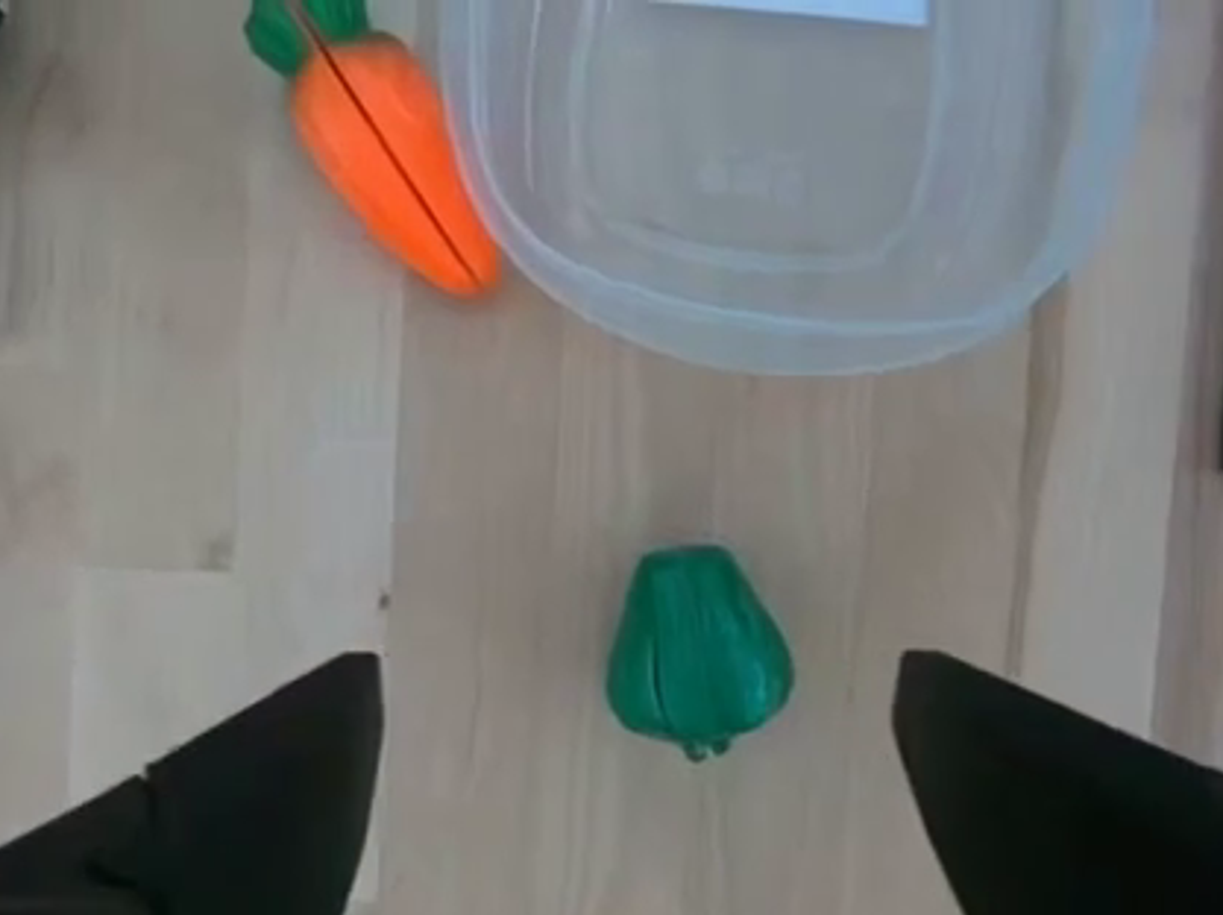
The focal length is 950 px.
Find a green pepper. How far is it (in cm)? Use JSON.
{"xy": [702, 670], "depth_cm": 25.2}
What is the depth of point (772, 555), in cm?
28.4
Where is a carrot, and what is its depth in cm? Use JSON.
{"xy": [368, 107], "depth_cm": 24.0}
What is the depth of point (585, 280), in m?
0.24
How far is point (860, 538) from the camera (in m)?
0.28
